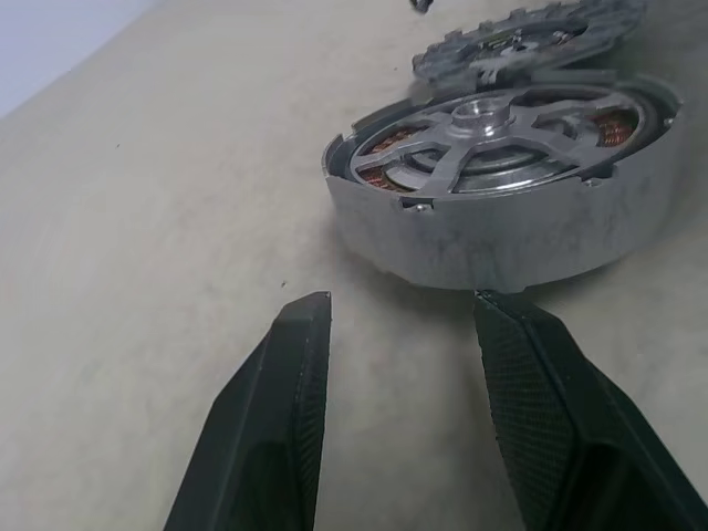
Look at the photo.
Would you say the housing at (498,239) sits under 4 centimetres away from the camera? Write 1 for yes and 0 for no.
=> 0
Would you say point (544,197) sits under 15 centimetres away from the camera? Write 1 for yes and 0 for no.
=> 1
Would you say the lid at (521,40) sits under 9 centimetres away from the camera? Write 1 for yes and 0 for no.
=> 0
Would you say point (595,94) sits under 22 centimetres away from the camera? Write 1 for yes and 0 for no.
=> 1
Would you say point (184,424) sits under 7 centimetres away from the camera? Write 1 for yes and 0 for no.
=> 0
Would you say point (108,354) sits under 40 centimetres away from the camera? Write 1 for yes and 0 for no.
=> 1
